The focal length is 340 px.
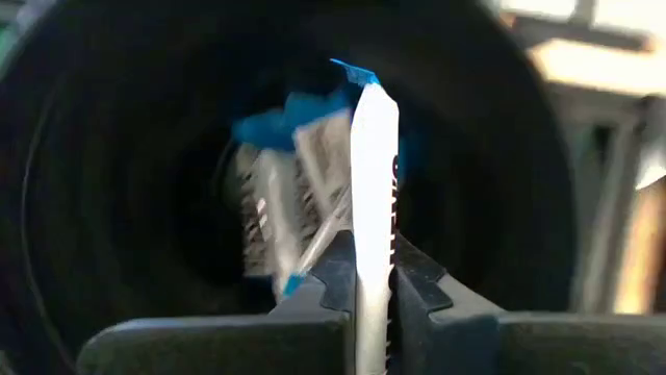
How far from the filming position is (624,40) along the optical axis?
0.187 meters

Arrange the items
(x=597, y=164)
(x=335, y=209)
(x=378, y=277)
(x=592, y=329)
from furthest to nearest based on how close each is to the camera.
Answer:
(x=597, y=164), (x=335, y=209), (x=378, y=277), (x=592, y=329)

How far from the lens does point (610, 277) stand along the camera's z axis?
0.191 meters

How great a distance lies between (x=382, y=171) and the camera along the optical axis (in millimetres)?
74

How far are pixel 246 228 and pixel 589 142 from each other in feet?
0.644

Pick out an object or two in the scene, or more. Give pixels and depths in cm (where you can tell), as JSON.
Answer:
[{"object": "black bucket", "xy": [116, 156]}, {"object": "blue-and-white bar", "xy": [375, 198], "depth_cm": 7.5}]

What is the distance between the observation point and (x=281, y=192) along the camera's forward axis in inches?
6.83

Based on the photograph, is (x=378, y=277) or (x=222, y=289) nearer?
(x=378, y=277)

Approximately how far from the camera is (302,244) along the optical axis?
6.82 inches

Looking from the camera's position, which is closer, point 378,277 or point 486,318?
point 486,318

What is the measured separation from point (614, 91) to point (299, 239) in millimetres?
191

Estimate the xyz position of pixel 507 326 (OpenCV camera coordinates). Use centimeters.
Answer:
(1.8, 1.5, 3.6)

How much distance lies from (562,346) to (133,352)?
4.4cm

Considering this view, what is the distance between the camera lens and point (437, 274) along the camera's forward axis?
7.3cm

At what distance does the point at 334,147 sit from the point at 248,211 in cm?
5.7

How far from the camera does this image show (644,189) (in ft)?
0.626

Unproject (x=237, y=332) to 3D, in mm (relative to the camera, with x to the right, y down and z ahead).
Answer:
(-10, 15, 34)

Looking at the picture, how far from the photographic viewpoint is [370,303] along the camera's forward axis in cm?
7.6
